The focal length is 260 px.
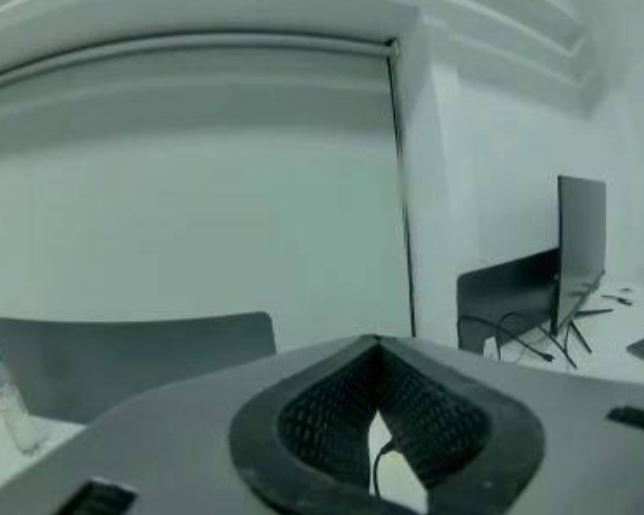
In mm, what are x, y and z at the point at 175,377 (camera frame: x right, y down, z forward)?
(-293, 241, 494)

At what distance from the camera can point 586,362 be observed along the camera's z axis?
0.450 metres

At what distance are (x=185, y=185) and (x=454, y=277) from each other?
798 mm

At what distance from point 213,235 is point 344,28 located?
77.2 centimetres

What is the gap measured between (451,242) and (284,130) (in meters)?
0.589

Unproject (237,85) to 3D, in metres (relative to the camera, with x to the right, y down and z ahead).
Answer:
(-0.281, -0.508, 0.692)

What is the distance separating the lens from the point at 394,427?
0.315ft

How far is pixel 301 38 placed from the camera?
65.9cm

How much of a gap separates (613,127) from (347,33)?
130.2cm

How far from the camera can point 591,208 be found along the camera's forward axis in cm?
50.2

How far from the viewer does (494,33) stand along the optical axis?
61.4cm

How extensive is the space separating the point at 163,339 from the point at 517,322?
877 millimetres

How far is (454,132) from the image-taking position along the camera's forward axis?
0.600 metres

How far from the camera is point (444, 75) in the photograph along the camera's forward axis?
576 millimetres

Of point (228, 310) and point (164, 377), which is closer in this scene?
point (164, 377)

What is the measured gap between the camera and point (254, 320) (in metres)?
0.508

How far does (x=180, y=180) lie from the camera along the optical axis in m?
0.713

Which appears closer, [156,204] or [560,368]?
[560,368]

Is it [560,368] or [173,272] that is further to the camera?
[173,272]

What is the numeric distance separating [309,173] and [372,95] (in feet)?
1.144

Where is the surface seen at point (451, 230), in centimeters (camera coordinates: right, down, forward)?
(34.1, -6.4, 63.2)
